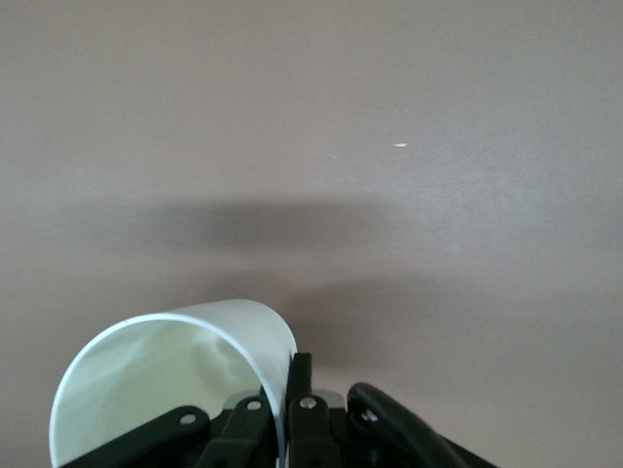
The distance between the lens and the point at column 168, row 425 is 4.1 inches.
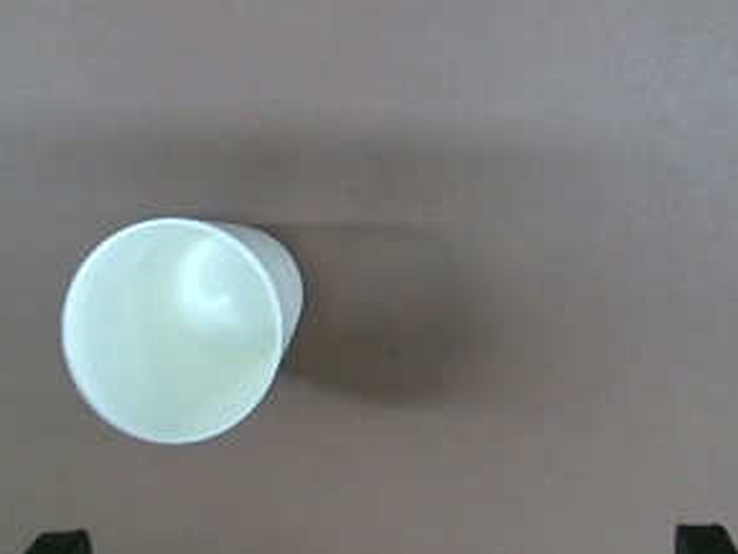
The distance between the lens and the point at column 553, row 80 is 15.2 inches.
